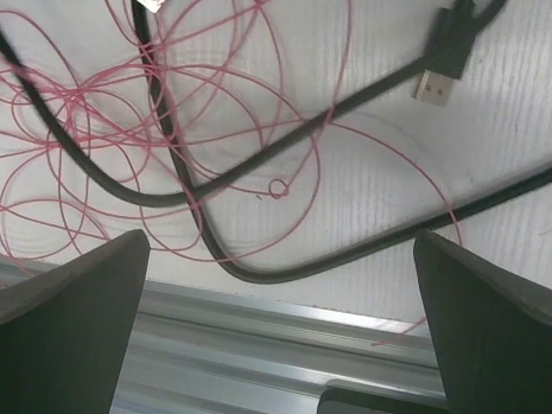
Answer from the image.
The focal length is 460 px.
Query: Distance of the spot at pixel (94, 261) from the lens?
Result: About 11.3 centimeters.
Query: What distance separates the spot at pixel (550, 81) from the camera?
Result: About 19.5 centimeters.
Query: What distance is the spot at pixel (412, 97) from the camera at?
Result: About 21.3 centimeters.
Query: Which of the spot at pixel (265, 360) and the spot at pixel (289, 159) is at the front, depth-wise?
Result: The spot at pixel (289, 159).
